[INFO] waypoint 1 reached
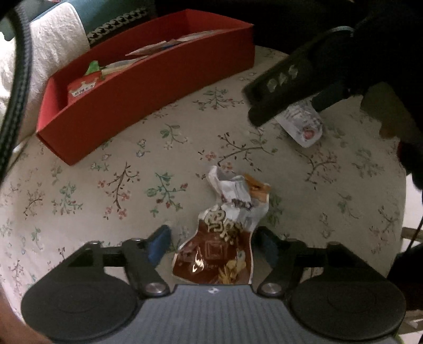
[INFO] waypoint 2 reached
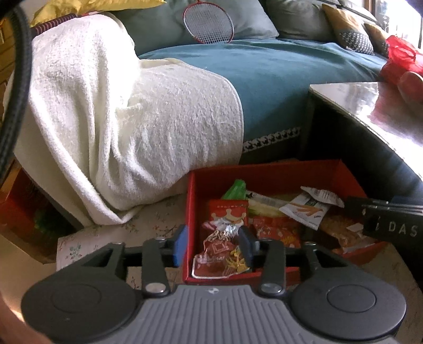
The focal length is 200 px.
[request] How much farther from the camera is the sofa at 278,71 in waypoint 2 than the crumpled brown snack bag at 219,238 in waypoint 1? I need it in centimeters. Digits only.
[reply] 19.7
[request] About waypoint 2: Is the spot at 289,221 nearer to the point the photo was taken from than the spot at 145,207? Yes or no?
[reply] yes
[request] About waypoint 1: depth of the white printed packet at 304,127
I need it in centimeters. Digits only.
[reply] 18.7
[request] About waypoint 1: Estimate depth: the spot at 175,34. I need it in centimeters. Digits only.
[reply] 29.9
